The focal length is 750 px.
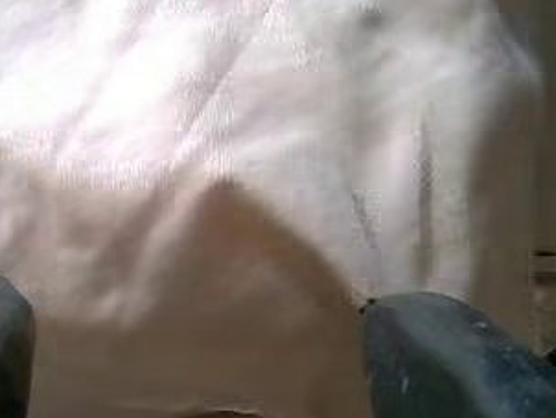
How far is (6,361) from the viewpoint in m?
0.074

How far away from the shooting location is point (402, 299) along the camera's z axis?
0.313ft

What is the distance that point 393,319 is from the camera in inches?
3.66

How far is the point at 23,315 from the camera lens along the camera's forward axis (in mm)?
86

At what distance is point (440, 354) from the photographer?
0.258 ft

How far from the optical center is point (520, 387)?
0.233 feet
